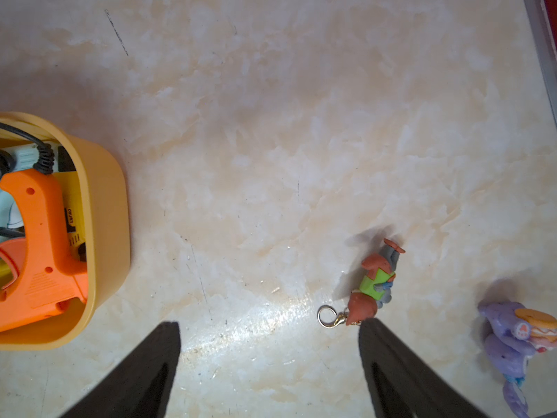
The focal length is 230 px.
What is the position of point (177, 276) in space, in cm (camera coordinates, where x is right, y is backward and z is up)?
(-10.6, -23.9, -6.6)

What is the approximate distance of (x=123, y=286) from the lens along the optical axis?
0.781 feet

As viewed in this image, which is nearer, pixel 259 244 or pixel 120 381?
pixel 120 381

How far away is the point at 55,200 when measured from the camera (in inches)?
6.80

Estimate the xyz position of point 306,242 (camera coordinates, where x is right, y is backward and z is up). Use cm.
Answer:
(2.8, -23.9, -3.1)

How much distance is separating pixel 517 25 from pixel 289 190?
0.252 metres

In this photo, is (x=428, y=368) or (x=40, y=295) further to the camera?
(x=40, y=295)

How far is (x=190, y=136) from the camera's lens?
225 millimetres

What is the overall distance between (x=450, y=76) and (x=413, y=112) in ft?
0.147

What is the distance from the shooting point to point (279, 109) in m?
0.225

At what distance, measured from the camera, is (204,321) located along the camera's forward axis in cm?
24.4

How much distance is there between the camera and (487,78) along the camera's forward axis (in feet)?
0.752

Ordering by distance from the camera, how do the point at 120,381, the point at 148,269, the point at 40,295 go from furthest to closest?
the point at 148,269 > the point at 40,295 > the point at 120,381

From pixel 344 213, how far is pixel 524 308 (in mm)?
185

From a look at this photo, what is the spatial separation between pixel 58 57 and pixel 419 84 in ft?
1.143

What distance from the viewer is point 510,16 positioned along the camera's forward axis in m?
0.225

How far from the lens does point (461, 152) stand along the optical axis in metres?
0.235

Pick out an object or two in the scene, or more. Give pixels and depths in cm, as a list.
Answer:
- purple toy (511,336): 22.5 cm
- fox keychain (376,285): 22.4 cm
- orange glue gun (34,253): 16.8 cm
